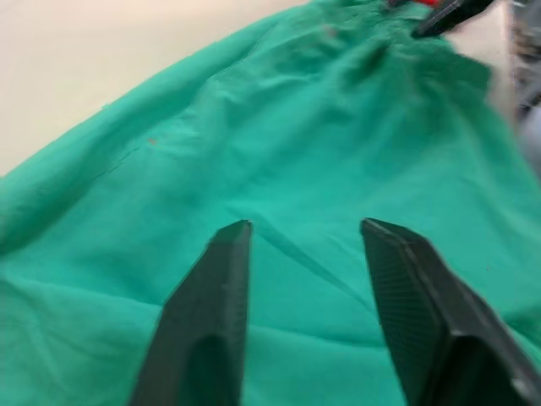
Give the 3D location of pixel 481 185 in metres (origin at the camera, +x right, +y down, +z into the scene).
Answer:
(0.123, -0.010, 0.190)

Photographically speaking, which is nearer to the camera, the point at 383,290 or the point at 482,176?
the point at 383,290

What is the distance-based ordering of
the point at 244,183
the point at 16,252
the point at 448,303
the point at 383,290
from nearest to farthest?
the point at 448,303 < the point at 383,290 < the point at 16,252 < the point at 244,183

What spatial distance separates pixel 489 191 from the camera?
18.8cm

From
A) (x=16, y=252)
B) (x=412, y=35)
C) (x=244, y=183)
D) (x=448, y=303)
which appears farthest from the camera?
(x=412, y=35)

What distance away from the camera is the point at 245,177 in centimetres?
17.6

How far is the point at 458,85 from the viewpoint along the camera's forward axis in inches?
9.04

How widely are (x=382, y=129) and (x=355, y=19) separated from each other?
0.325 feet

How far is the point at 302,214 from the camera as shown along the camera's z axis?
17.2cm

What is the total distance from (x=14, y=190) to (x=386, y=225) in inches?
5.49

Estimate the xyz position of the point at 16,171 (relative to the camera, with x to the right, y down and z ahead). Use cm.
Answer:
(-10.5, -1.3, 13.7)

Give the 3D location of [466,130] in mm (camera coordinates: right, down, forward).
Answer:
(126, -46, 210)

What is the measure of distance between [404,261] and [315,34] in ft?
0.677

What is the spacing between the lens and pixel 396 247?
7.3 cm

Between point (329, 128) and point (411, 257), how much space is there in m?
0.145

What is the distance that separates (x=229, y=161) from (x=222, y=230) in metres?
0.093

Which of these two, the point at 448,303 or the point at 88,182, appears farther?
the point at 88,182

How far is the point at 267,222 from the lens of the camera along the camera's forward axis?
6.46 inches

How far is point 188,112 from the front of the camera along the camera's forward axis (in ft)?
0.599

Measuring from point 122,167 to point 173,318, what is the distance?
0.112 m

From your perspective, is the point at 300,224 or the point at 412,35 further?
the point at 412,35

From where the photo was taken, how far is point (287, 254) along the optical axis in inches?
6.14

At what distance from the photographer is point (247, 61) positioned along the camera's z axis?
0.686ft
